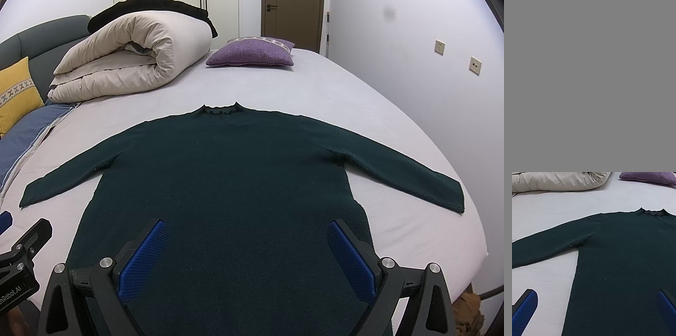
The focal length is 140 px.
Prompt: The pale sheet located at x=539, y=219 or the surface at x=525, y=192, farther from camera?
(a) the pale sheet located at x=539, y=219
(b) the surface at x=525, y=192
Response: b

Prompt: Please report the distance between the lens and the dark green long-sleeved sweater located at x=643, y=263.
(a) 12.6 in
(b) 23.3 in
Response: a

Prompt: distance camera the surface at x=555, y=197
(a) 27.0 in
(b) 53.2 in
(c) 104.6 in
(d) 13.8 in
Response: a

